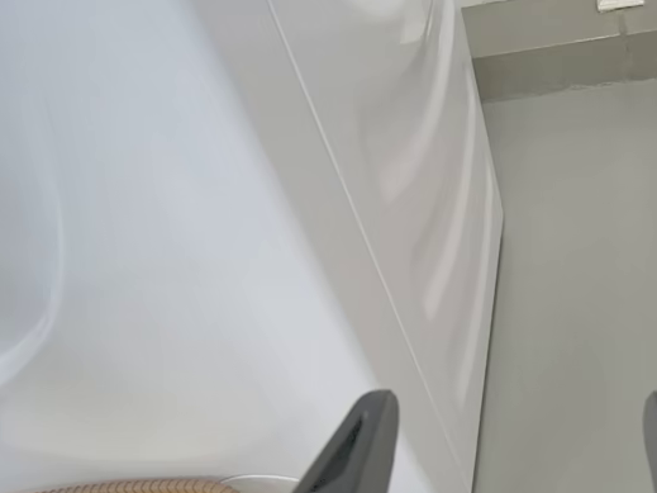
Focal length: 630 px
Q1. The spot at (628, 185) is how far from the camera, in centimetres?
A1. roughly 70cm

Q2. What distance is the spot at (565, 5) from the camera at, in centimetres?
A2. roughly 102cm

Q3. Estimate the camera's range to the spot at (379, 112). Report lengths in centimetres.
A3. roughly 36cm

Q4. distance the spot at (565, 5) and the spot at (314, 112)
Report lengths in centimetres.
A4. roughly 90cm

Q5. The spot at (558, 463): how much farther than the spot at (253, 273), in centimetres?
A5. roughly 17cm

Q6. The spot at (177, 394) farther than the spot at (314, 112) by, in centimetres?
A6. roughly 7cm

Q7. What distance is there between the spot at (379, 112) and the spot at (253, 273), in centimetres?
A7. roughly 13cm

